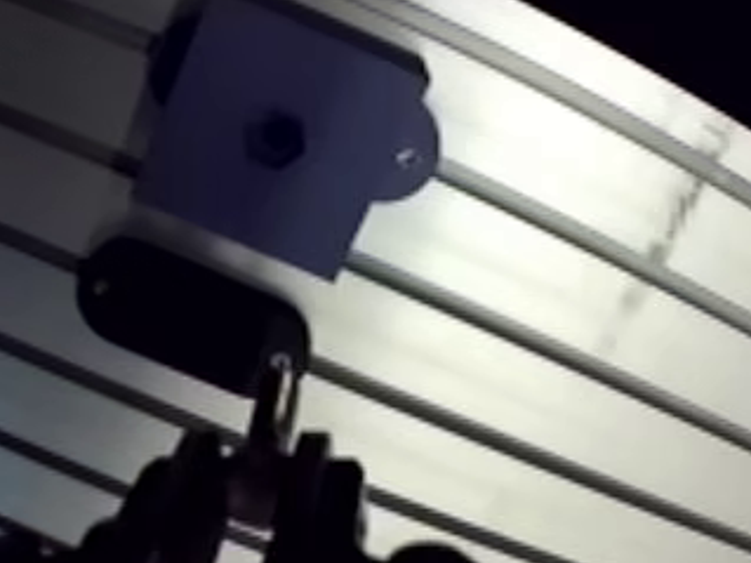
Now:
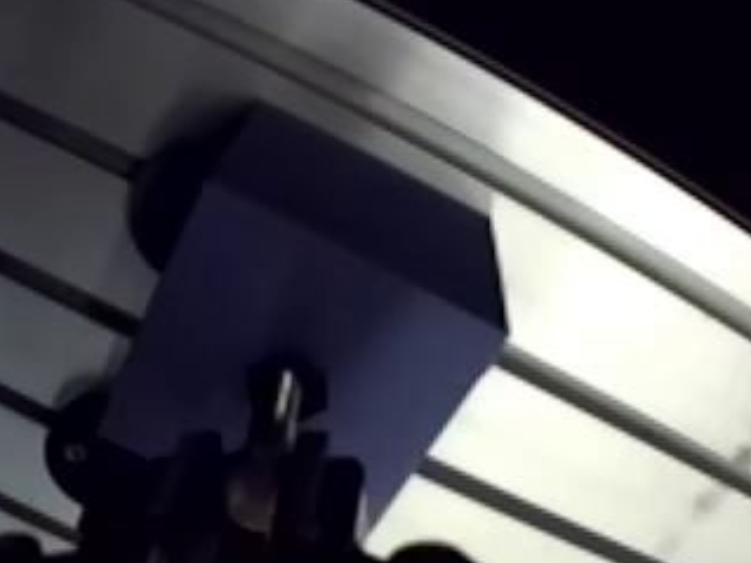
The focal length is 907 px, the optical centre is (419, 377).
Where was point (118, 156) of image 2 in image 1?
[142, 36]
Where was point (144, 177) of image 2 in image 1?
[157, 50]
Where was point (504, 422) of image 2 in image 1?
[452, 234]
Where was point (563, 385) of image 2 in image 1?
[496, 198]
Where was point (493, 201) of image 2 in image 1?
[425, 45]
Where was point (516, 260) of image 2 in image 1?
[447, 91]
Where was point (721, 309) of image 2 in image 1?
[615, 125]
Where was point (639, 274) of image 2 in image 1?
[542, 94]
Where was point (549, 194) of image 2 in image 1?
[466, 40]
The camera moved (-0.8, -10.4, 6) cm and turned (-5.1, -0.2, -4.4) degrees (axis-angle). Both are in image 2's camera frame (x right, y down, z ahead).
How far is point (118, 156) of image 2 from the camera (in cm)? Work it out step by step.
Match in image 1: (142, 36)
Lens distortion: too large to triangulate
Estimated depth ≈ 25.4 cm
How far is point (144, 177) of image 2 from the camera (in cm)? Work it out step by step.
Match in image 1: (157, 50)
Lens distortion: too large to triangulate
Estimated depth ≈ 24.4 cm
